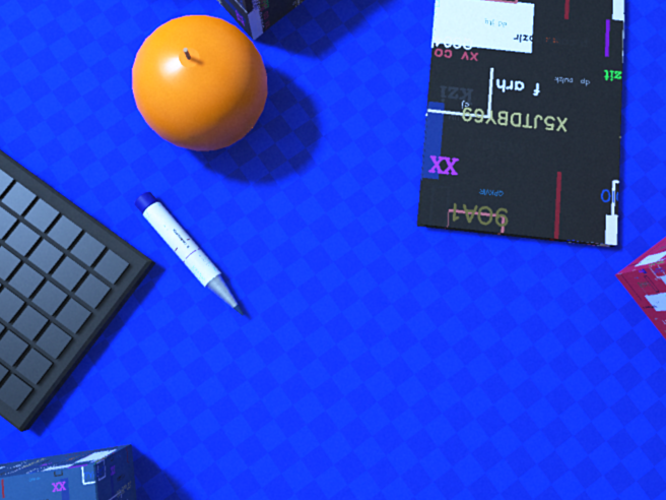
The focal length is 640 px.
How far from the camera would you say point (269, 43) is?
44.7 cm

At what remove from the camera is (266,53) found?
446 mm

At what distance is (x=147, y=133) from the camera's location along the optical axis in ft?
1.430

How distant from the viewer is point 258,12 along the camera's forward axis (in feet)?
1.372

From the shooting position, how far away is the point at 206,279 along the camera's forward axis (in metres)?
0.409

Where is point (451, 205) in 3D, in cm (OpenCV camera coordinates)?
(7.8, -2.9, 42.4)

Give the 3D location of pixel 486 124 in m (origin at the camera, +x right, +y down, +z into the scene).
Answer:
(0.104, -0.085, 0.432)

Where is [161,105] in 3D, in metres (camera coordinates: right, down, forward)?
(-0.100, -0.084, 0.369)

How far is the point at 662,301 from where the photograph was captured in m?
0.395

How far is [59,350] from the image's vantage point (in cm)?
39.7

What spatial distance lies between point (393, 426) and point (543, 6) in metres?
0.305

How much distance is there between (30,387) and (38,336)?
0.031 metres

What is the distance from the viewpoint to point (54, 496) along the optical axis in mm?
337

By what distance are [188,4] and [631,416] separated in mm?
409

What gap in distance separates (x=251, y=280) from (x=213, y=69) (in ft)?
0.453

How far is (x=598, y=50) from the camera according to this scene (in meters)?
0.442

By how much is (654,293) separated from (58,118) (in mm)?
407
